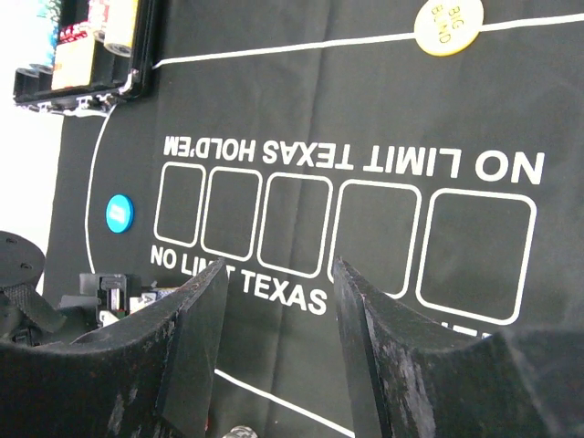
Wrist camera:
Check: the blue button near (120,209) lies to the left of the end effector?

yes

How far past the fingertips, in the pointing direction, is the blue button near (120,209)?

9.2 in

